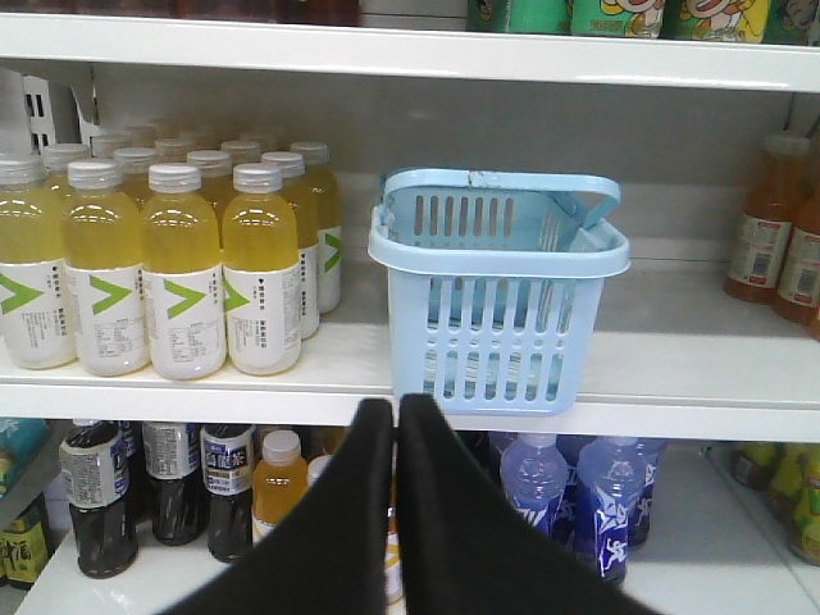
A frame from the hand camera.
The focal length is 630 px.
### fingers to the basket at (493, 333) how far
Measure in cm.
37.3 centimetres.

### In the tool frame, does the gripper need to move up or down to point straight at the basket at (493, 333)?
Down.

